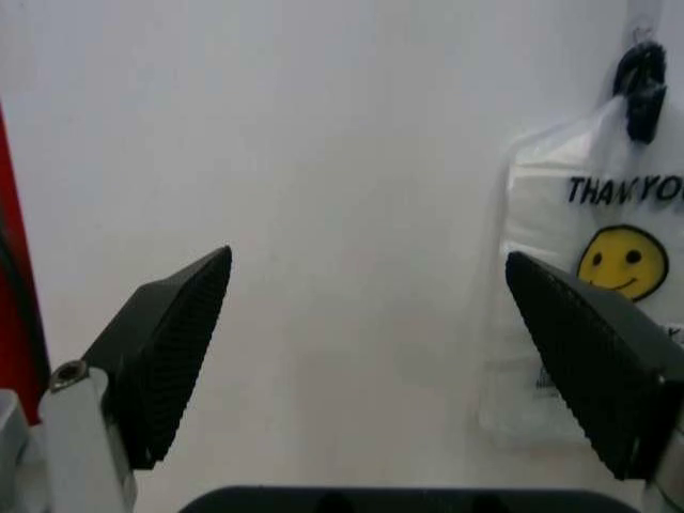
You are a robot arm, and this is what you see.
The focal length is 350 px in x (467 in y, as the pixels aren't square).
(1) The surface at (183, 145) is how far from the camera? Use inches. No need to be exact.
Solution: Roughly 18 in.
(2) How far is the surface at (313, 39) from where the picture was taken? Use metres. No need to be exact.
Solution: 0.42 m from the camera.
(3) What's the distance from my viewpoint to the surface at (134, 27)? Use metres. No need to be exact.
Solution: Estimated at 0.42 m.
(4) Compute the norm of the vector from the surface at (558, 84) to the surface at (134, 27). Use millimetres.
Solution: I'd say 528 mm.
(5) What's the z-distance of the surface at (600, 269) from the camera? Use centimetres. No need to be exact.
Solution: That's 46 cm.
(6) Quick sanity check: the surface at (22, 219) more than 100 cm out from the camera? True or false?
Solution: false
